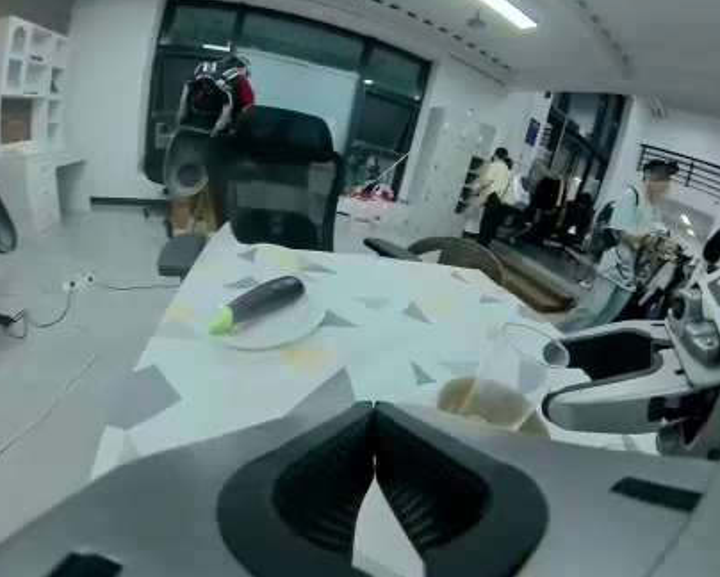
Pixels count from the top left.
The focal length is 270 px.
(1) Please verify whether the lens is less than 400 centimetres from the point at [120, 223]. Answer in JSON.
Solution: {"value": true}
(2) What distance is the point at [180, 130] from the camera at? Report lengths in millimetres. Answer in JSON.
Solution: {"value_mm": 1399}
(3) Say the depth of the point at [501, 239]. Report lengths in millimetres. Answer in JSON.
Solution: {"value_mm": 3779}
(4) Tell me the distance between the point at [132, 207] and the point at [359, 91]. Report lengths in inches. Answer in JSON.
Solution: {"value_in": 124.6}
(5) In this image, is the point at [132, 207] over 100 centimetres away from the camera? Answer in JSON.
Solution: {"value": true}
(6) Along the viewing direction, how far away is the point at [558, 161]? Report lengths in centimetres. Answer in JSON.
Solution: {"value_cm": 428.0}
